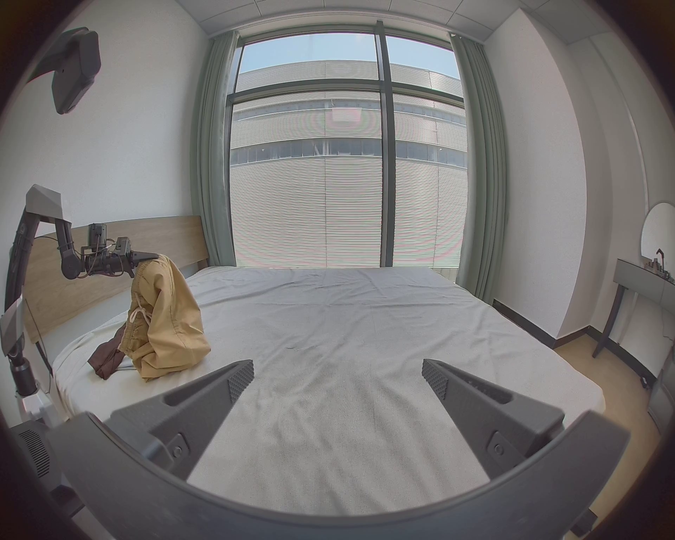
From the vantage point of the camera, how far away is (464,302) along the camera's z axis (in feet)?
2.614

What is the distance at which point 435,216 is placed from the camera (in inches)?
56.06

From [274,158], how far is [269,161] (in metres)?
0.048

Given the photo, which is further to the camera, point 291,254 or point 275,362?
point 291,254

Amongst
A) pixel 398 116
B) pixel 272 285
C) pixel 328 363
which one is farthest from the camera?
pixel 398 116

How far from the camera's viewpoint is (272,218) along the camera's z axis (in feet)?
4.967

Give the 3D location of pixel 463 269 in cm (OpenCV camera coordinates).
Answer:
(110.6, -0.6, 140.0)

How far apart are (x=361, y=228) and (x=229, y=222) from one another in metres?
1.160

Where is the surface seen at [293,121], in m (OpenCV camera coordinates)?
(-0.387, -1.316, 1.319)

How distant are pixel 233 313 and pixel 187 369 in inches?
13.62

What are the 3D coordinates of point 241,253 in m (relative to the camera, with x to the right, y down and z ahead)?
(-0.891, -0.156, 1.570)

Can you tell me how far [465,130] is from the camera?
47.65 inches

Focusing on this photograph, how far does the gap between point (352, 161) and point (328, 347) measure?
146.2 centimetres

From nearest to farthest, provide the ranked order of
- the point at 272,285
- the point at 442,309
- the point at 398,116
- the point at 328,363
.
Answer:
1. the point at 328,363
2. the point at 442,309
3. the point at 272,285
4. the point at 398,116

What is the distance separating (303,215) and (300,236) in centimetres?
18.1

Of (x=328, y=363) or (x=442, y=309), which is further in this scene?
(x=442, y=309)

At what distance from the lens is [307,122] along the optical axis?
1.324m

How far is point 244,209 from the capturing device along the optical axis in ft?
4.898

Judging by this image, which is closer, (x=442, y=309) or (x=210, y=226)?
(x=442, y=309)

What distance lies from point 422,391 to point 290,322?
50.6cm

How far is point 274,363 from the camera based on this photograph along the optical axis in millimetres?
471

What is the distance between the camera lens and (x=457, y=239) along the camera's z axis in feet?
4.772

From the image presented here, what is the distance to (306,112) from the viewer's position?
4.256ft
